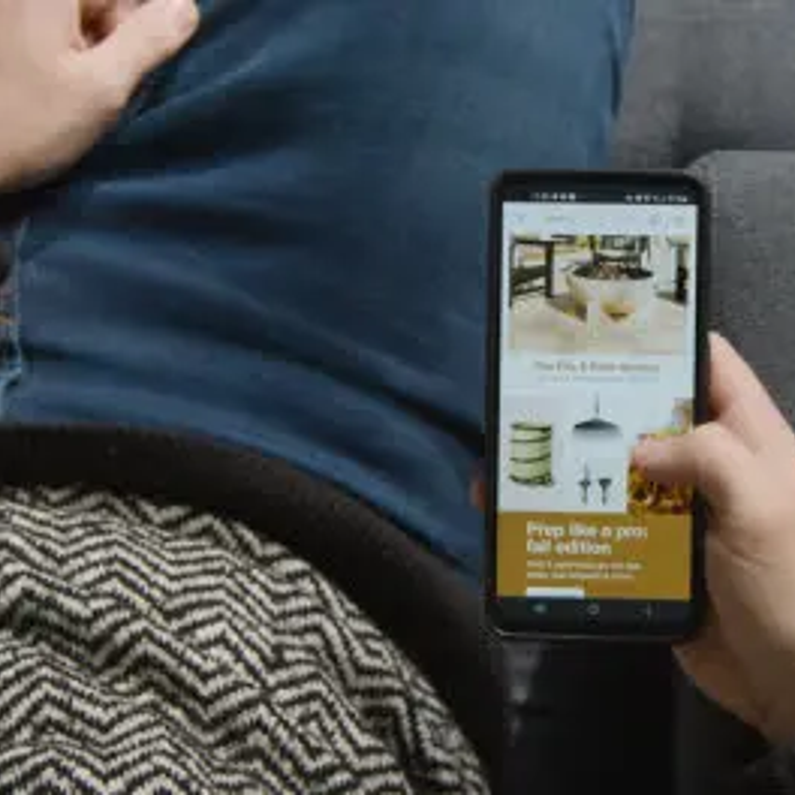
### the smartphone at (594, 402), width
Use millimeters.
69 millimeters.

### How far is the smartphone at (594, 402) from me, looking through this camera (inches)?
29 inches.

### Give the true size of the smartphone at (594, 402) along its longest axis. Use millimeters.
152 millimeters.

